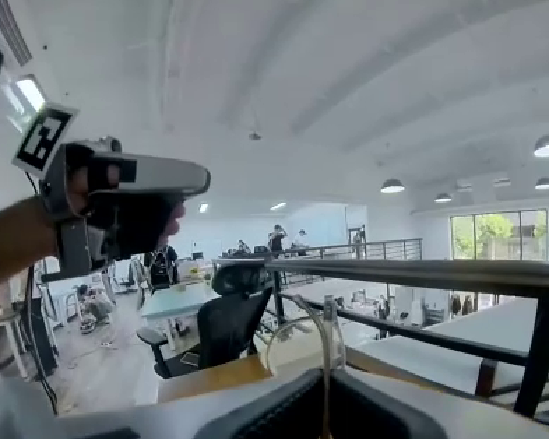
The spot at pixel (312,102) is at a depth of 3.8 m.
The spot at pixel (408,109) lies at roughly 3.6 m from the camera.
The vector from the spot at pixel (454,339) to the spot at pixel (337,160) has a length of 5.4 m.
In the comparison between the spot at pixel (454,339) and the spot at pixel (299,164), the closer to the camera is the spot at pixel (454,339).
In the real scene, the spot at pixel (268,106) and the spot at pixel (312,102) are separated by 0.8 m, point to point.
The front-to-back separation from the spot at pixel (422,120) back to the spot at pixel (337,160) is 1.8 m.
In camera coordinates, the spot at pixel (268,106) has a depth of 3.9 m.
